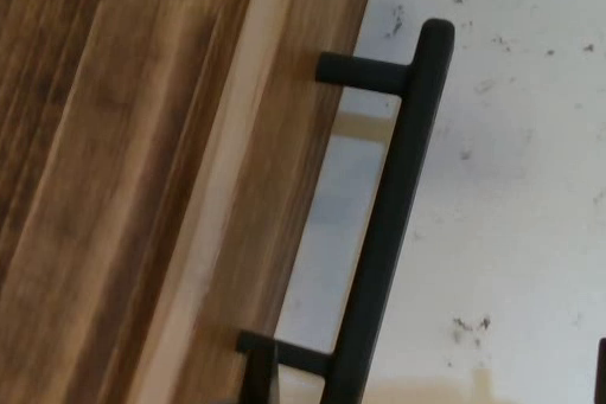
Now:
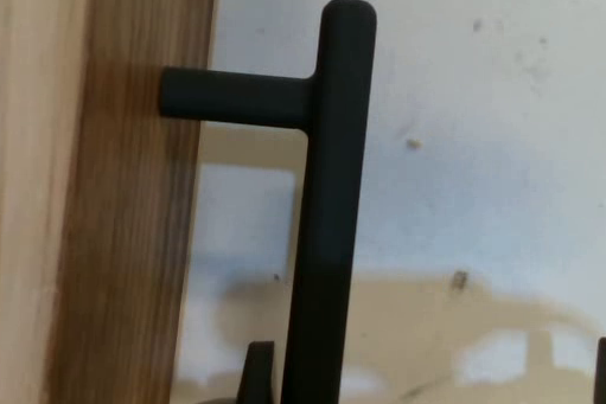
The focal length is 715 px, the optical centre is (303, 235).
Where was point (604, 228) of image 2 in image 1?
out of view
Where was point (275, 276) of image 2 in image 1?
out of view
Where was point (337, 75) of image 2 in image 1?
moved
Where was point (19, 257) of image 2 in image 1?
out of view
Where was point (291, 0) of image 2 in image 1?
out of view
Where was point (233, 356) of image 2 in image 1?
out of view
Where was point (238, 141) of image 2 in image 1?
out of view
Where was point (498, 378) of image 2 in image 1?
out of view
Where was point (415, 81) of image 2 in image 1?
out of view
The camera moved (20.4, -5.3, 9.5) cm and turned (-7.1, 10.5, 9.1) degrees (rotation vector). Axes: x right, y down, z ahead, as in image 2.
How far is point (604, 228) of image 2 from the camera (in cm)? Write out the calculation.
In image 1: out of view, so can't triangulate
Depth: about 24.5 cm
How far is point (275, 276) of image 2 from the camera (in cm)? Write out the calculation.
In image 1: out of view, so can't triangulate
Depth: about 25.2 cm
